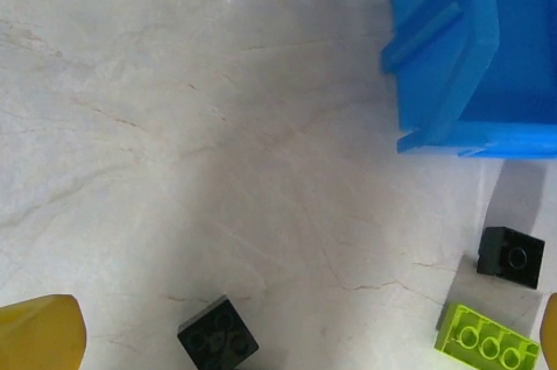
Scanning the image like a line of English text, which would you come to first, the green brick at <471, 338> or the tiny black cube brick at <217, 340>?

The tiny black cube brick.

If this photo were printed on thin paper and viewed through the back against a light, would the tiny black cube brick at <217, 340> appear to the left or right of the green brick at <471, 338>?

Right.

